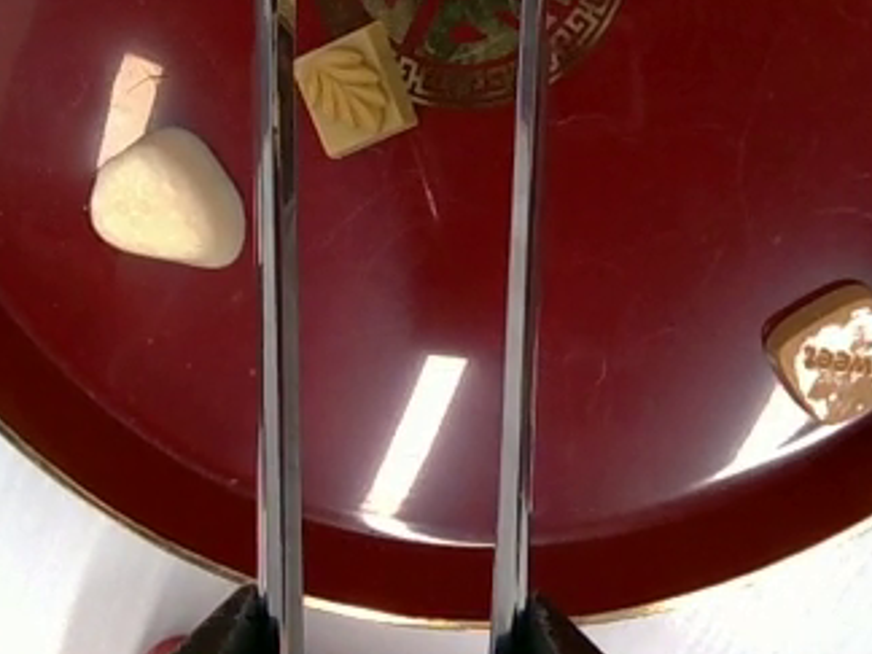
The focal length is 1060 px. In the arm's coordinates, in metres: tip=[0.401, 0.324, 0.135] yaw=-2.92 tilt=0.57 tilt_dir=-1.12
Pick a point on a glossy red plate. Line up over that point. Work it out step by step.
Glossy red plate: pixel (797, 109)
Spot straight below the gripper: (466, 408)
Offset right in the picture: about 0.069 m
Offset up in the picture: about 0.069 m
Picture right, in the arm's axes = (cos(yaw), sin(yaw)) = (cos(-2.92), sin(-2.92)) = (-0.976, -0.220)
Picture up, in the arm's axes = (-sin(yaw), cos(yaw)) = (0.220, -0.976)
Move = offset right * picture right + offset up * picture up = 0.069 * (-0.976, -0.220) + 0.069 * (0.220, -0.976) = (-0.052, -0.083) m
New position = tip + move = (0.401, 0.324) + (-0.052, -0.083) = (0.349, 0.241) m
Distance to move = sqrt((-0.052)^2 + (-0.083)^2) = 0.098 m
Lined up to begin with (within 0.02 m)? 0.098 >= 0.02, so no
